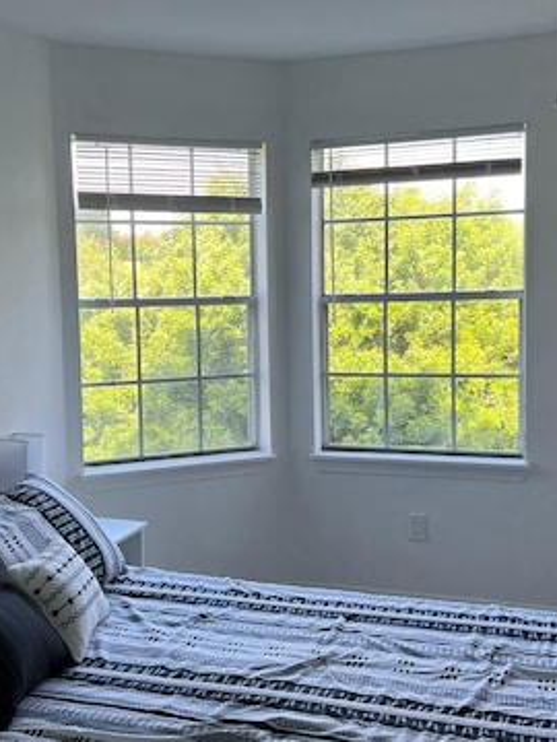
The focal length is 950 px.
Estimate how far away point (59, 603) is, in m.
2.441
